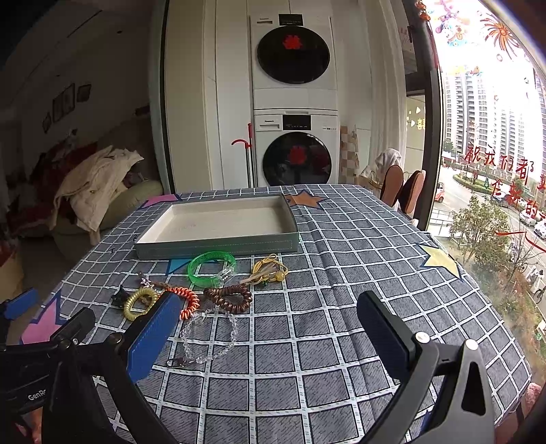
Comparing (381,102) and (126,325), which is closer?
(126,325)

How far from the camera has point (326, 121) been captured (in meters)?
1.278

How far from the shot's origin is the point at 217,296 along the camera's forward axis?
0.232 metres

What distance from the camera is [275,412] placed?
128 mm

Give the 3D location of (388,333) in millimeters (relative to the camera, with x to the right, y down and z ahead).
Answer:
(49, 41, 68)

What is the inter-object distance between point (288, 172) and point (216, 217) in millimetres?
1085

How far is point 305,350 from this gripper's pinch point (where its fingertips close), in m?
0.105

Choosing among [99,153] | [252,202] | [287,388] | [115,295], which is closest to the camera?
[287,388]

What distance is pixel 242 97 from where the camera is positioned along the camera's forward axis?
1.249 metres

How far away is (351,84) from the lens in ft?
4.049

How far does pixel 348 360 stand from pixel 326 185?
59.6 centimetres

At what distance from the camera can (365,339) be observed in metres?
0.185

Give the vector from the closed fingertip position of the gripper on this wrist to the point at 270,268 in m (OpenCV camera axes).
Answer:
(0.003, 0.015, 0.176)

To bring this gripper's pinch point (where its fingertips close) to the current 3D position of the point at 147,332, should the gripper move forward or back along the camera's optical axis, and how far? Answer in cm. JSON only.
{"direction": "back", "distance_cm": 6.1}

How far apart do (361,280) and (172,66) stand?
56.57 inches

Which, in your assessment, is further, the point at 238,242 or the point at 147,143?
the point at 147,143

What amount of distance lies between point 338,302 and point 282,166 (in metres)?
1.323

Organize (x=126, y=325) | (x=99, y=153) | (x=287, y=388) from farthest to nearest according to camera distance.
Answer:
1. (x=99, y=153)
2. (x=126, y=325)
3. (x=287, y=388)

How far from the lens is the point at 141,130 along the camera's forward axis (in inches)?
53.95

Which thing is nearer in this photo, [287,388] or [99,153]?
[287,388]

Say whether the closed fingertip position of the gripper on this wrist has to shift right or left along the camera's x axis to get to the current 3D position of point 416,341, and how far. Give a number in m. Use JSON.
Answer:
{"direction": "right", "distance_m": 0.056}

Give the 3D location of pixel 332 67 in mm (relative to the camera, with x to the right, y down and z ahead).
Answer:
(452, -1145, 1060)

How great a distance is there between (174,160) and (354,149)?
50.29 inches

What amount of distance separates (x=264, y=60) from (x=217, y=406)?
1631 millimetres

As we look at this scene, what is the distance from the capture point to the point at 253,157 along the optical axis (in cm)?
135.8

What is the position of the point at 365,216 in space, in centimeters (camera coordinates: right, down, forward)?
(23.3, -4.0, 45.6)

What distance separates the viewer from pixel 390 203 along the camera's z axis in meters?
0.954
